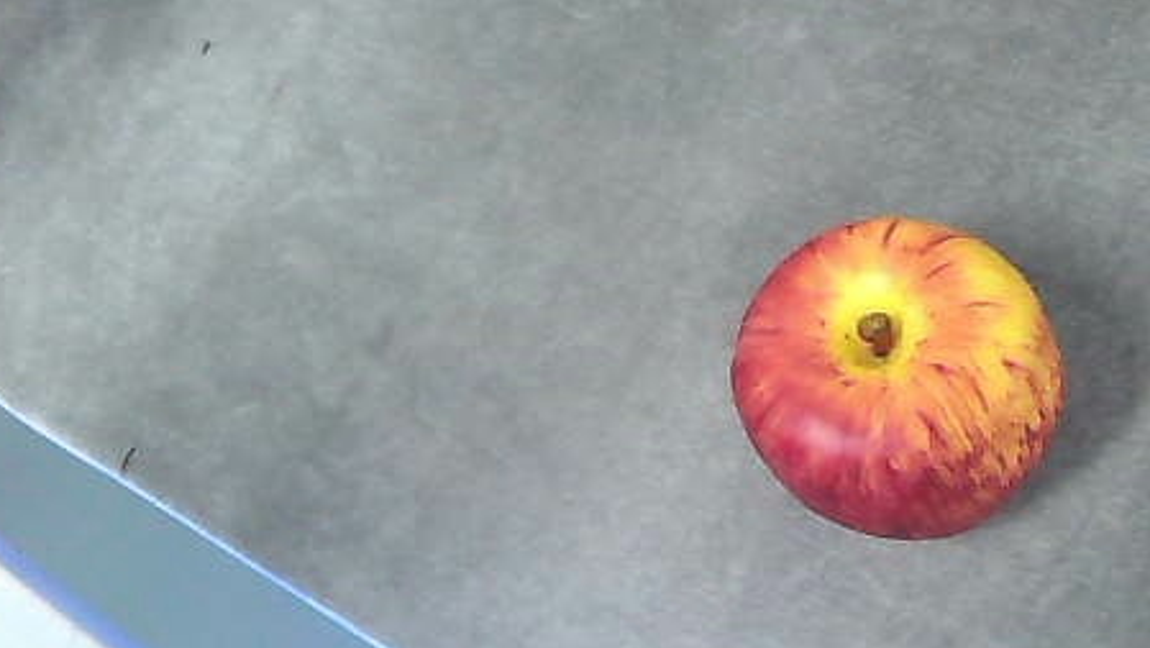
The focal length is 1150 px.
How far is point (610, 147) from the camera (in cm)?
36.1
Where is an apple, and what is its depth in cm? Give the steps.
Position in the image: (900, 377)
Endpoints: (784, 260), (1014, 490)
Apparent span = sqrt((1014 - 784)**2 + (490 - 260)**2) = 325 px
True span ~ 7.2 cm
Depth = focal length * true span / apparent span = 1150 * 7.2 / 325 = 25.5 cm
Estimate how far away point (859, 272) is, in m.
0.256
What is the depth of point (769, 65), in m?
0.347
